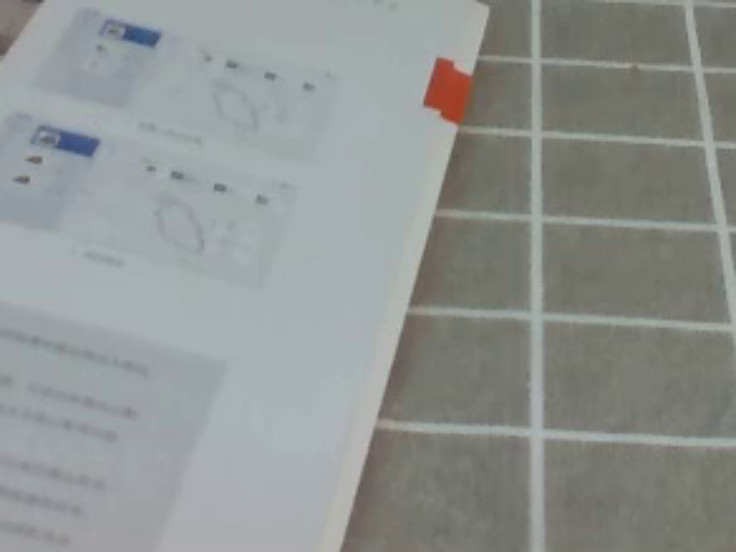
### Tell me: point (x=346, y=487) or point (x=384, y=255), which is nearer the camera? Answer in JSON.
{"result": "point (x=346, y=487)"}

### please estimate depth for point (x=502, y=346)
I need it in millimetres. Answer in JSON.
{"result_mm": 364}

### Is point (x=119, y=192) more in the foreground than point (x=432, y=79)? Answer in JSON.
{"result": true}

